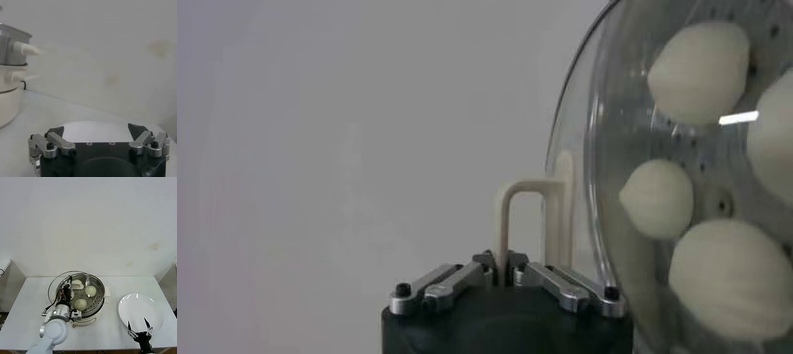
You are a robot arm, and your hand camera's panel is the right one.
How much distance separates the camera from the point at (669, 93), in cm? Approximately 23.2 centimeters.
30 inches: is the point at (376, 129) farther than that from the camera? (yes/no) no
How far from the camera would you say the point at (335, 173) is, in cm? The depth is 56.2 centimeters.
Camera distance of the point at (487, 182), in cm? Maybe 54.5 centimeters.
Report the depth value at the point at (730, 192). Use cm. 22.9 centimeters or so.
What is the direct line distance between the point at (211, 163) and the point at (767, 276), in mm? I'd say 772 millimeters.
